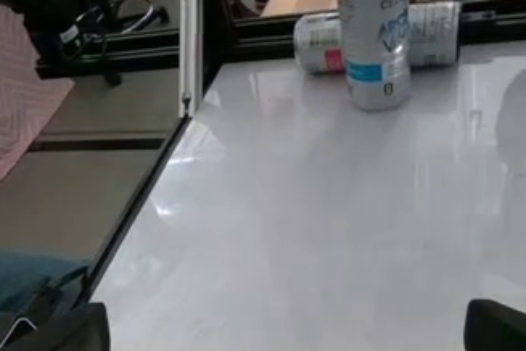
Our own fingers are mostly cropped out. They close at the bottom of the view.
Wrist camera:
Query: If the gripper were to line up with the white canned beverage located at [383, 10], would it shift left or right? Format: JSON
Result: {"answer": "right"}
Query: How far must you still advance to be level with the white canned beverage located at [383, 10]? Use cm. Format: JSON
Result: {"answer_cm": 37}
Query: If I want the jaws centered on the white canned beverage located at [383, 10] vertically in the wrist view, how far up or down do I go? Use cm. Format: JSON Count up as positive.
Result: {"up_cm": 9}
